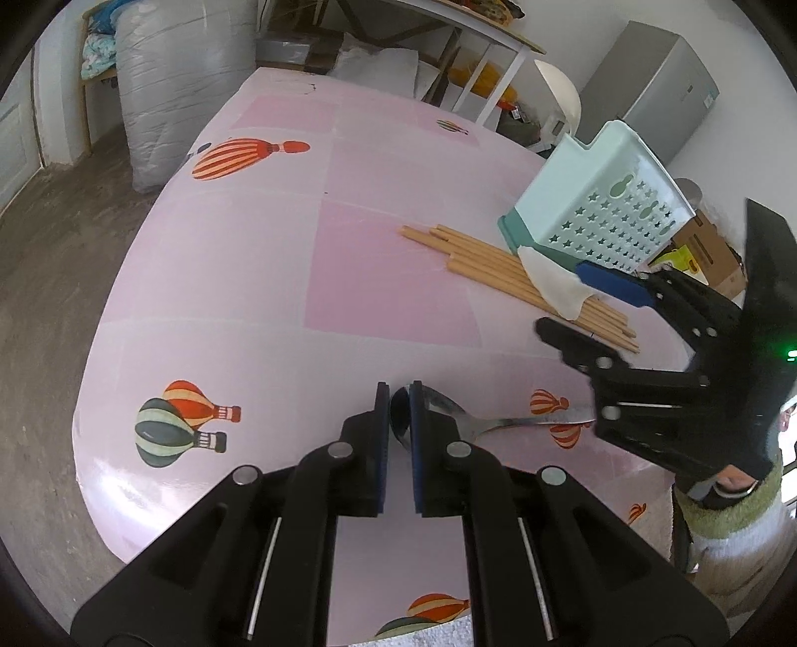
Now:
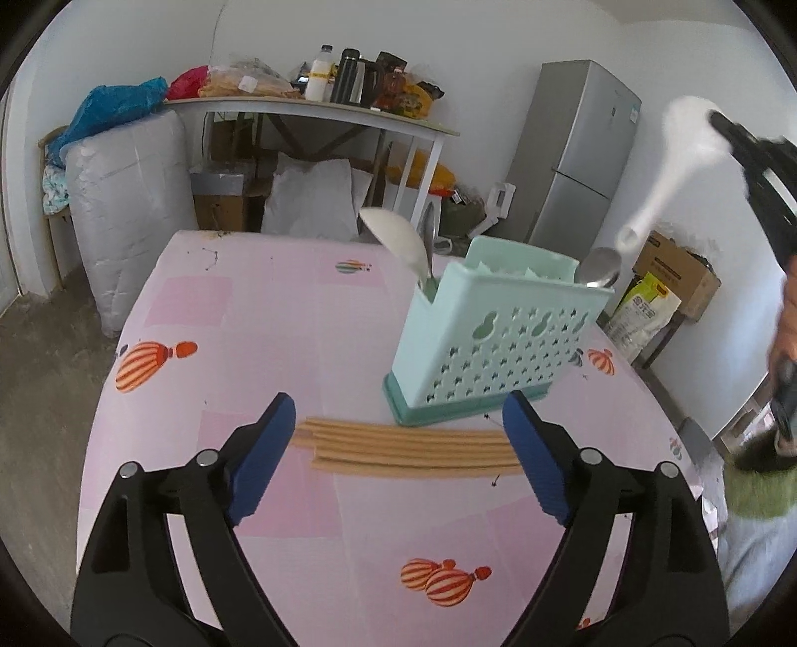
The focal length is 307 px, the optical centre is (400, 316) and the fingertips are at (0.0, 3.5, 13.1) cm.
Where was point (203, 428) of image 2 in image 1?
[324, 215]
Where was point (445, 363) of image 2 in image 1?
[582, 205]
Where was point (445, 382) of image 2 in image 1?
[572, 226]
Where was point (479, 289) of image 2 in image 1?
[631, 148]
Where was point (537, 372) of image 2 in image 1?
[623, 257]
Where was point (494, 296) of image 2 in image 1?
[636, 162]
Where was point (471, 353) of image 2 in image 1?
[601, 206]
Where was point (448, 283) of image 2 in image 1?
[608, 134]
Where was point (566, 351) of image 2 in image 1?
[647, 249]
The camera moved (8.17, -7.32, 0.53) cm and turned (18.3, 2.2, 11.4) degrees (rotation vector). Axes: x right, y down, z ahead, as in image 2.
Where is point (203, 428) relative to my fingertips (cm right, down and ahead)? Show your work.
Same point in image 1: (324, 215)
Lens distortion: too large to triangulate
Depth ≈ 17.5 cm
Right of the camera ≈ -14.0 cm
Down from the camera ≈ 8.0 cm
Offset = (right, down, depth) − fingertips = (-14.0, 8.0, 17.5) − (0.0, 3.5, 13.1) = (-14.0, 4.5, 4.4) cm
Between the fingers? no
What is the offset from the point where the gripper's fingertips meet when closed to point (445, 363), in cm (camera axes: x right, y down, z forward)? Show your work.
Same point in image 1: (582, 205)
Lens distortion: too large to triangulate
Depth ≈ 20.1 cm
Right of the camera = (x − centre x) × depth / focal length = (445 − 400) × 20.1 / 307 = 2.9 cm
Down from the camera = (y − centre y) × depth / focal length = (363 − 316) × 20.1 / 307 = 3.1 cm
Offset = (right, down, depth) − fingertips = (2.9, 3.1, 20.1) − (0.0, 3.5, 13.1) = (2.9, -0.4, 7.0) cm
Between the fingers? no
